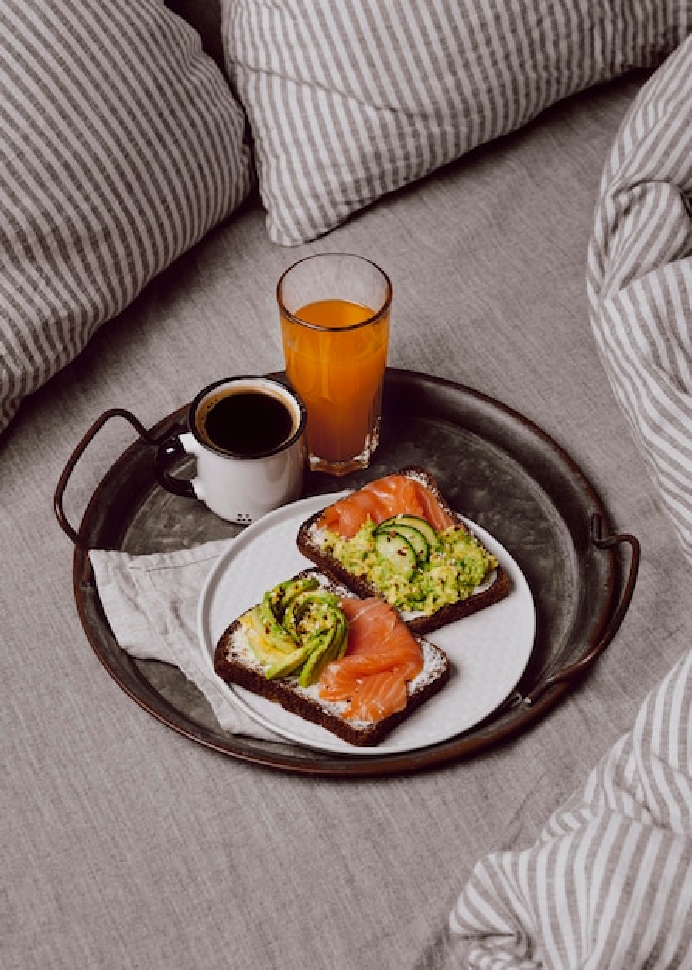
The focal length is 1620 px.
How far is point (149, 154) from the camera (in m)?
1.170
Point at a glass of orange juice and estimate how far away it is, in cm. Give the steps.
Location: (336, 354)
Edge pixels: (332, 253), (344, 473)
Size in pixels = √((344 - 332)² + (473 - 253)²) = 220 px
True size ≈ 15.2 cm
Depth = focal length · true size / size in pixels = 1620 · 15.2 / 220 = 111.9 cm
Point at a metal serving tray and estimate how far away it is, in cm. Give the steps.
Location: (469, 481)
Edge pixels: (75, 578), (637, 541)
Size in pixels = √((637 - 75)² + (578 - 541)²) = 563 px
True size ≈ 38.5 cm
Depth = focal length · true size / size in pixels = 1620 · 38.5 / 563 = 110.8 cm
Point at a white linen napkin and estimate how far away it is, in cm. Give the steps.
Location: (167, 617)
Edge pixels: (118, 550), (251, 736)
Size in pixels = √((251 - 118)² + (736 - 550)²) = 229 px
True size ≈ 14.8 cm
Depth = focal length · true size / size in pixels = 1620 · 14.8 / 229 = 104.7 cm
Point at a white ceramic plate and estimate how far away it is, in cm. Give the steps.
Location: (462, 642)
Edge pixels: (205, 586), (517, 682)
Size in pixels = √((517 - 205)² + (682 - 586)²) = 326 px
True size ≈ 20.9 cm
Depth = focal length · true size / size in pixels = 1620 · 20.9 / 326 = 103.9 cm
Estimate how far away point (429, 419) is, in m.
1.177
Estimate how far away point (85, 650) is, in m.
1.050
